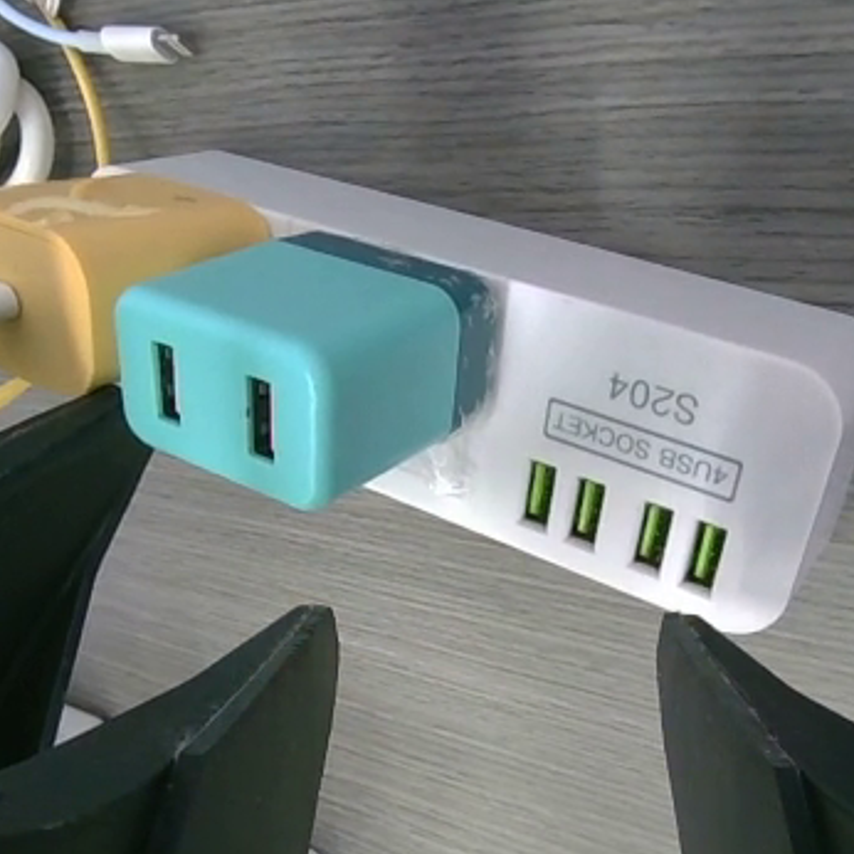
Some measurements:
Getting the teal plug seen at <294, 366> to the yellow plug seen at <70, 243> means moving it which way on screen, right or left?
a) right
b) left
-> b
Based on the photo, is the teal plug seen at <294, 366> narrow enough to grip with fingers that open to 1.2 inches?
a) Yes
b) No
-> b
